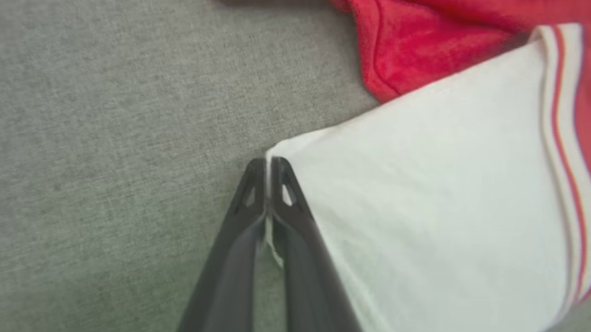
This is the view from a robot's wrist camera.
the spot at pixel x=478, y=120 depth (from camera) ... 0.125 meters
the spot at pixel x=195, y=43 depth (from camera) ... 0.110 meters
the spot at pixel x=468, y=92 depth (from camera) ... 0.124 meters
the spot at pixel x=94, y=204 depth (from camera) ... 0.098 meters
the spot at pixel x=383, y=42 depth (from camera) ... 0.119 meters
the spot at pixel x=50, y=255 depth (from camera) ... 0.094 meters
